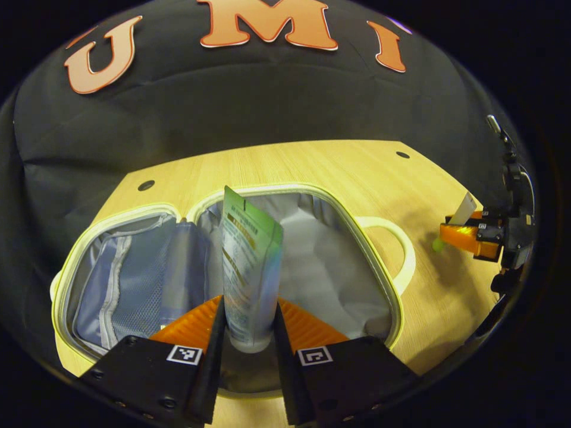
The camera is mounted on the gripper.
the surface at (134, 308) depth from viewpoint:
15 centimetres.
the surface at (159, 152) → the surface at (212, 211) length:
41 centimetres.
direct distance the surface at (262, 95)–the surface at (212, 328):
57 centimetres.
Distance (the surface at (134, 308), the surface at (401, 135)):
101 centimetres.
